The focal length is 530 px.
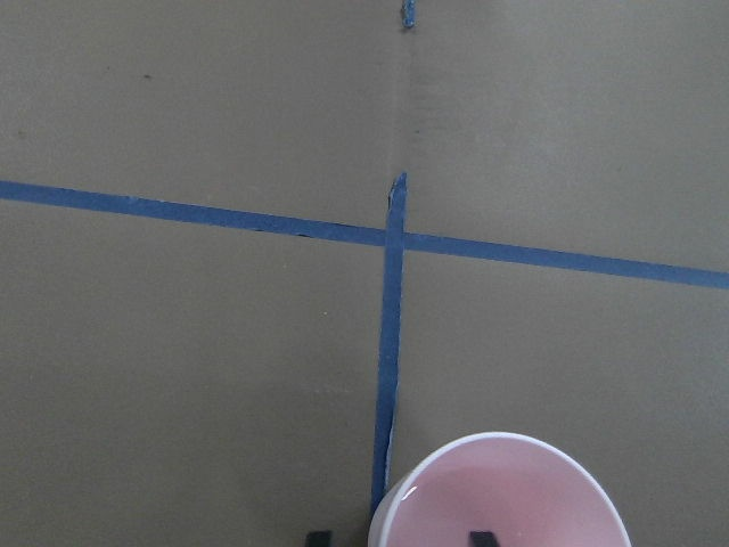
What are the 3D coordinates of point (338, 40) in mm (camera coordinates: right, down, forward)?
(-16, -140, 315)

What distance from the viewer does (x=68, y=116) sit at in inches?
10.75

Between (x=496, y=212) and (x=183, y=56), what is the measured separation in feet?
0.636

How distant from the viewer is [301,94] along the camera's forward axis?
0.976ft

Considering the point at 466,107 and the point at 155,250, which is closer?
the point at 155,250

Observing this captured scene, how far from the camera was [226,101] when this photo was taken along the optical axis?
289 millimetres

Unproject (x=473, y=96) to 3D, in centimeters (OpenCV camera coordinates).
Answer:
(6.4, -10.7, 31.4)

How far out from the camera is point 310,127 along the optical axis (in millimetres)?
291

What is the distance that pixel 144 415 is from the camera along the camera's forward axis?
0.747 ft

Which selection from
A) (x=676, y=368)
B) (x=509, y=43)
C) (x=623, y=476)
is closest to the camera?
(x=623, y=476)

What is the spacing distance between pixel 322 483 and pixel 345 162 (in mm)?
162

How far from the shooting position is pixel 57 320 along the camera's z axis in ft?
0.777

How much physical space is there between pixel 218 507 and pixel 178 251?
4.63 inches

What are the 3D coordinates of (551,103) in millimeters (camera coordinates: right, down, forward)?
(113, -105, 320)

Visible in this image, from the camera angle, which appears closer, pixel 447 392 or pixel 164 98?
pixel 447 392

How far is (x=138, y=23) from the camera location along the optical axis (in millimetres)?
300

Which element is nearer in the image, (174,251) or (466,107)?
(174,251)

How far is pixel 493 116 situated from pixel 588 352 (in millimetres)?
144

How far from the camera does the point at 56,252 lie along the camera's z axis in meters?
0.247

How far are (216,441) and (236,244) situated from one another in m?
0.093

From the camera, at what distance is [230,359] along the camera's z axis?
24.1cm

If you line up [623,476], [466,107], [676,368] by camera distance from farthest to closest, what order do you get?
[466,107], [676,368], [623,476]

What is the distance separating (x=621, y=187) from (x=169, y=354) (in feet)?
0.853
